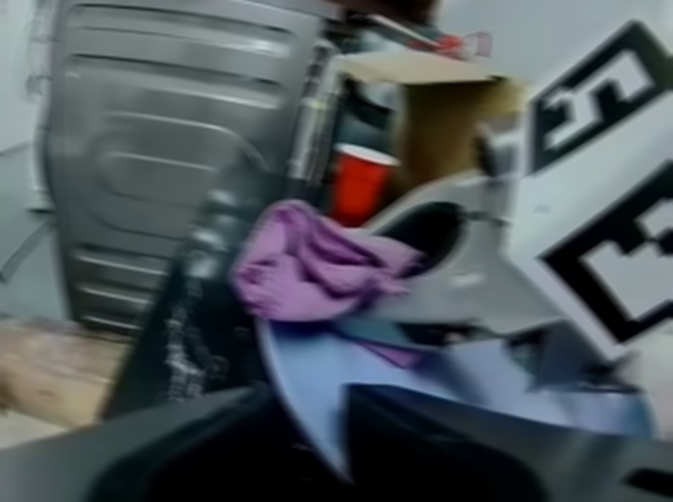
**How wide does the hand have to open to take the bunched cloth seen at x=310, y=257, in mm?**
61

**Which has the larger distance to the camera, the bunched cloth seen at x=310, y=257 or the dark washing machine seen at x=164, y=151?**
dark washing machine

